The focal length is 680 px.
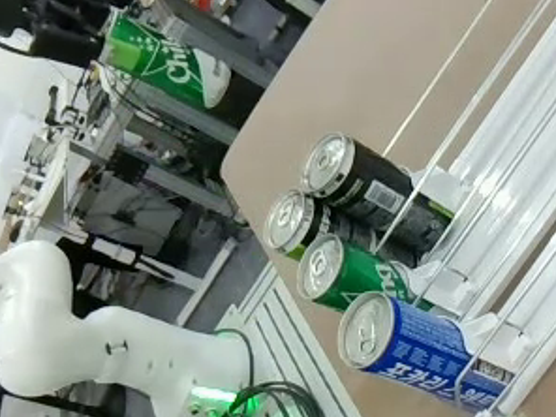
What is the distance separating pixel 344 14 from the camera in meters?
0.968

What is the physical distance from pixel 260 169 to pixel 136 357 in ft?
1.070

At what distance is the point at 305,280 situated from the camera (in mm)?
510

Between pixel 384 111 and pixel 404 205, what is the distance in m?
0.245

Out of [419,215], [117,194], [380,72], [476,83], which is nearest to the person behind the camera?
[419,215]

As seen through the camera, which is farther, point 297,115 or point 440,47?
point 297,115

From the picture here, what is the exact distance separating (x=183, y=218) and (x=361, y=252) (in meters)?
3.090

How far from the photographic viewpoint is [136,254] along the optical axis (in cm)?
325.7

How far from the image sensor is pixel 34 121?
9.368 ft

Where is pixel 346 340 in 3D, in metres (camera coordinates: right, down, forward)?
(0.044, 0.087, 0.440)

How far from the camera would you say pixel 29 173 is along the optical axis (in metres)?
2.746

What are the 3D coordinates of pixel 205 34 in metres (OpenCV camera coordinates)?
(-0.293, -0.688, 2.638)

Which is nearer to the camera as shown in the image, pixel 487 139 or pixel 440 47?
pixel 487 139

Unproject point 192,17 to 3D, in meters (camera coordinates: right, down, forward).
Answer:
(-0.351, -0.766, 2.663)

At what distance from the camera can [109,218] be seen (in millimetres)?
3480

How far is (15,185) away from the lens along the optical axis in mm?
2694

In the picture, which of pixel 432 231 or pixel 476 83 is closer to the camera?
pixel 432 231

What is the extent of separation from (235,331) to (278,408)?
0.682 ft

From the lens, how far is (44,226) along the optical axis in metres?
2.752

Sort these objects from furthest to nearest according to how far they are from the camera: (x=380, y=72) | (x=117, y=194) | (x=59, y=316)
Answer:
(x=117, y=194) → (x=59, y=316) → (x=380, y=72)

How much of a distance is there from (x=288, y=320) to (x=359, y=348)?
60.3cm

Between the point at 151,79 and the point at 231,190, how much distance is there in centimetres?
40.2

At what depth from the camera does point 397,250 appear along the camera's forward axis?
0.590m
